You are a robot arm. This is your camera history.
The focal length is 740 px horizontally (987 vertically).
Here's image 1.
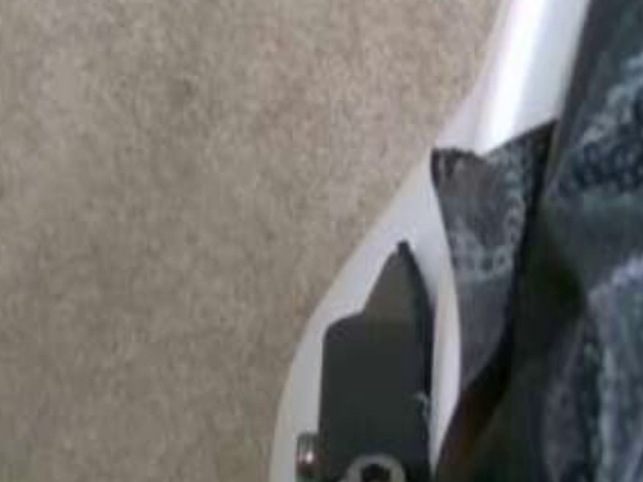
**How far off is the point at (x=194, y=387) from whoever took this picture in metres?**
0.384

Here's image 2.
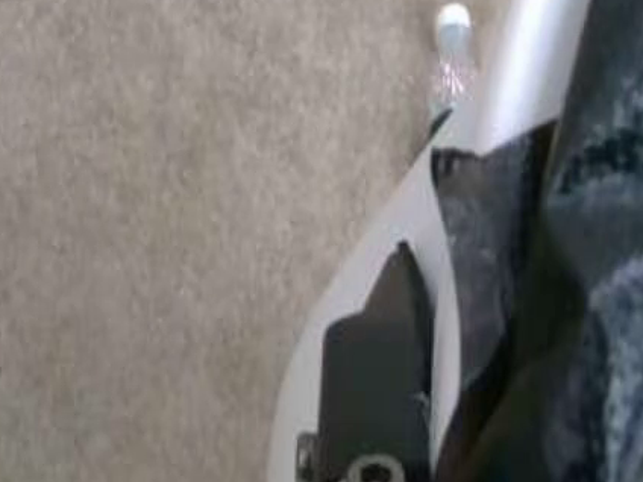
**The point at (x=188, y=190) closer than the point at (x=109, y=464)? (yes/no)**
no

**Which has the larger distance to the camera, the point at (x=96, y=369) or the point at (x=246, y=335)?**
point at (x=246, y=335)

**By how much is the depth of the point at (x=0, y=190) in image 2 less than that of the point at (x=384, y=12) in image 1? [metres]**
0.097

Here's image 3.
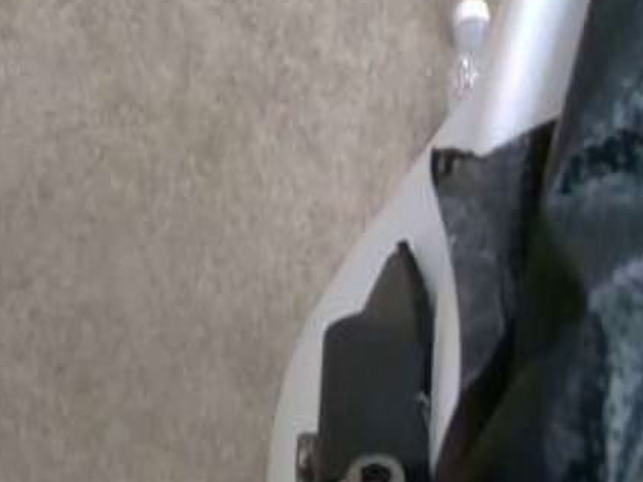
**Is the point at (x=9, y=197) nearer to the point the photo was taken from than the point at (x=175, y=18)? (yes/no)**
yes

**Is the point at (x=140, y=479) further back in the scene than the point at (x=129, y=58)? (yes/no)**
no

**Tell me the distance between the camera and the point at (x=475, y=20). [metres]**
0.681

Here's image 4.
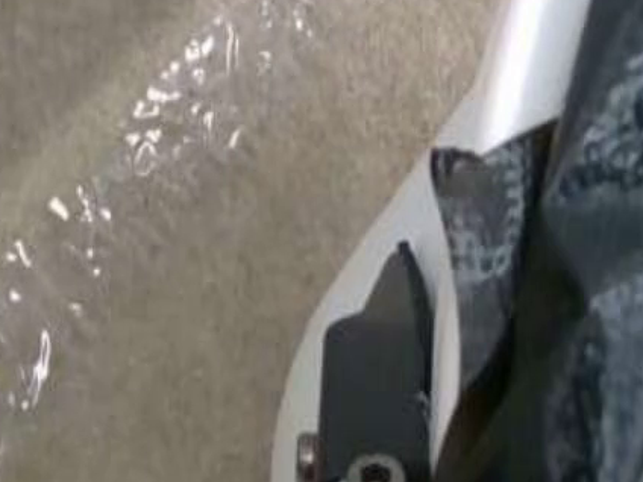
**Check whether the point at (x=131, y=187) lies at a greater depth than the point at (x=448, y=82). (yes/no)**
no

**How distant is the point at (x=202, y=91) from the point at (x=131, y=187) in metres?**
0.057

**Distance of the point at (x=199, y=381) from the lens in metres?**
0.358

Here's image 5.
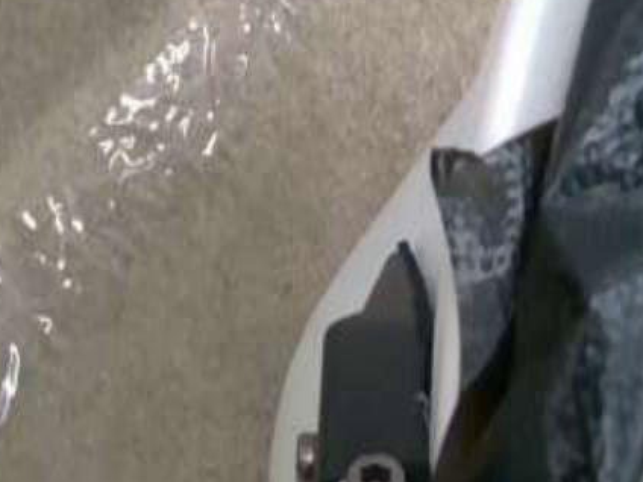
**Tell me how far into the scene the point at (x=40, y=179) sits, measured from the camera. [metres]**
0.352

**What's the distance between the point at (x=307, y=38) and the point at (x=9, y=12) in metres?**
0.155

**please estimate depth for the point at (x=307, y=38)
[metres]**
0.432

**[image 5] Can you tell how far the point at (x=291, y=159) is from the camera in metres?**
0.408

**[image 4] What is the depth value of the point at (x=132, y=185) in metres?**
0.372

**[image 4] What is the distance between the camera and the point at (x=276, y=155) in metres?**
0.406

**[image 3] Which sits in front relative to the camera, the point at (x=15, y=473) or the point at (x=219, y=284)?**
point at (x=15, y=473)

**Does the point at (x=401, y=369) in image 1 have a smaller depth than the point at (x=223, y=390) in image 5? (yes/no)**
yes

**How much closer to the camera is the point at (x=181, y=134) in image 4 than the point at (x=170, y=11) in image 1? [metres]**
0.063

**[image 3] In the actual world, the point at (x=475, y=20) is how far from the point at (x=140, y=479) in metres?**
0.435

